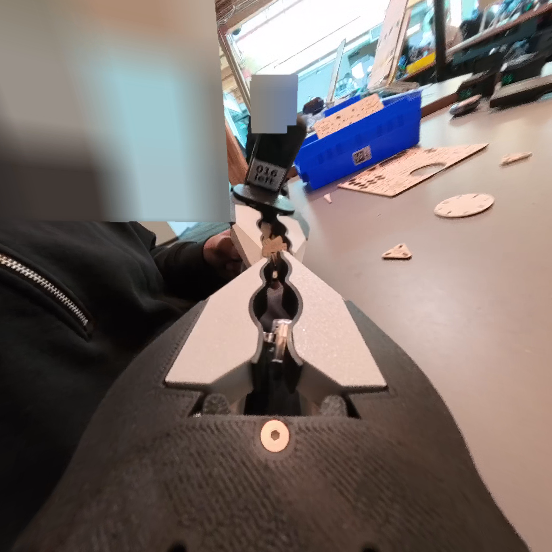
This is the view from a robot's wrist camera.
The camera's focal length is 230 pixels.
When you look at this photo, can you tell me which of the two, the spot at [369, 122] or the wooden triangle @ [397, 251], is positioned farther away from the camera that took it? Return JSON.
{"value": "spot at [369, 122]"}

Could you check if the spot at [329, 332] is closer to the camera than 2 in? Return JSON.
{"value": false}

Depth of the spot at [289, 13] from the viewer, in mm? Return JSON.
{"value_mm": 4514}

